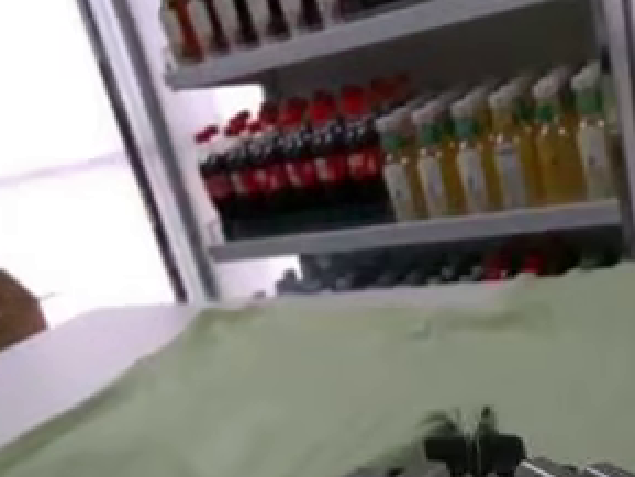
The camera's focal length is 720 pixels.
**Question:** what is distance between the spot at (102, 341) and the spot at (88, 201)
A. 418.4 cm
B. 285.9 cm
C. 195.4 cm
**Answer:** C. 195.4 cm

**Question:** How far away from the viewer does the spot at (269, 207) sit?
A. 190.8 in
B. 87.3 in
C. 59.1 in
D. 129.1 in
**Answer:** C. 59.1 in

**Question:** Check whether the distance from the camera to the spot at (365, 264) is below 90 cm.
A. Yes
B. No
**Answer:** B. No

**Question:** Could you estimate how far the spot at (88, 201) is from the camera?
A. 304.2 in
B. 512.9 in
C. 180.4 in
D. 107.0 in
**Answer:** D. 107.0 in

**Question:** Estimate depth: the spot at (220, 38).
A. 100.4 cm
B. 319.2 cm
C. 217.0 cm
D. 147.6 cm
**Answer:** D. 147.6 cm

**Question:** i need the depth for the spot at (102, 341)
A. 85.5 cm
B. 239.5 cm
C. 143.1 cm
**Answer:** A. 85.5 cm

